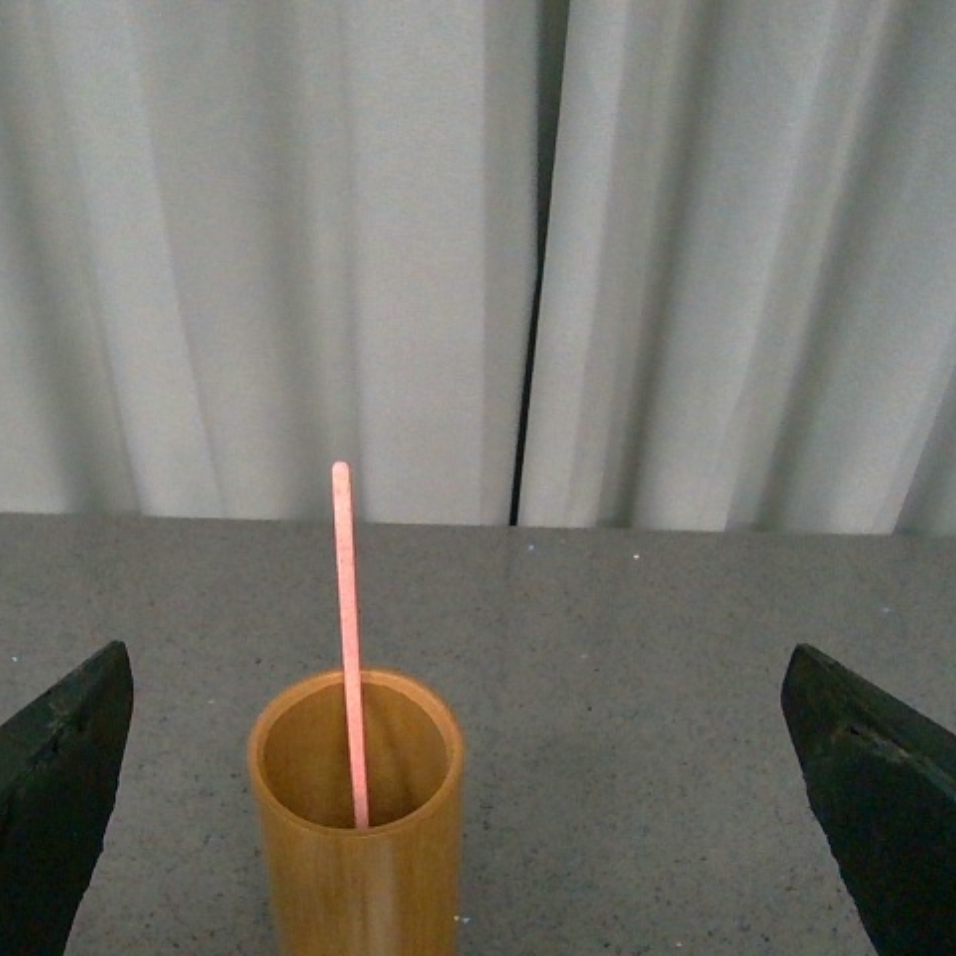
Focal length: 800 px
Input: The gripper must shift which way to line up with the holder seen at (365, 887), left or right?
Output: Left.
Input: What's the image-vertical offset of the holder seen at (365, 887) from the gripper's line in the wrist camera? A rough figure will do.
Output: Down 0.18 metres.
Input: How far ahead of your fingertips is the holder seen at (365, 887), counting only the way the gripper faces? A rough figure will do.
Output: ~0.09 metres.
